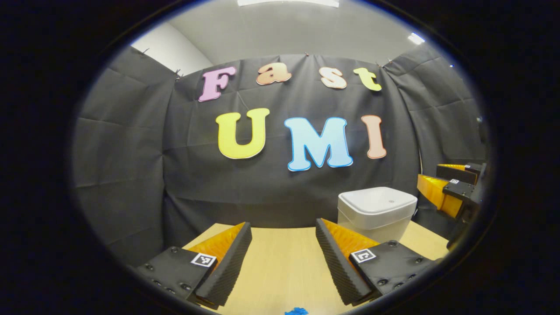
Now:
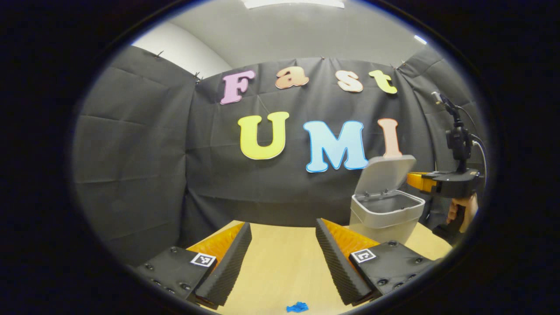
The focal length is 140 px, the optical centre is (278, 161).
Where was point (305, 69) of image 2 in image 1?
[288, 65]
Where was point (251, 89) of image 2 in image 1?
[231, 85]
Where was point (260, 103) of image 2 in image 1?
[239, 99]
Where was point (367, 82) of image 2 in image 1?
[351, 78]
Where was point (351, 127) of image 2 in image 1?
[334, 124]
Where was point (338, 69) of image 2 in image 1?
[322, 66]
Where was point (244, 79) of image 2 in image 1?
[224, 76]
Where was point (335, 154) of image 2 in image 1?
[318, 152]
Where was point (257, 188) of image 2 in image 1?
[237, 189]
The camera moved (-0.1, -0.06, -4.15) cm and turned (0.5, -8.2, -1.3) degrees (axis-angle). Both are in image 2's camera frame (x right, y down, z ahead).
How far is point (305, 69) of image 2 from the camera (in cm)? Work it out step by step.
Same point in image 1: (288, 65)
Lens distortion: too large to triangulate
Depth by eye ~ 84.3 cm
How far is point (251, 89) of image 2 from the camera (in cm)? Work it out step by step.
Same point in image 1: (231, 85)
Lens distortion: too large to triangulate
Depth by eye ~ 93.5 cm
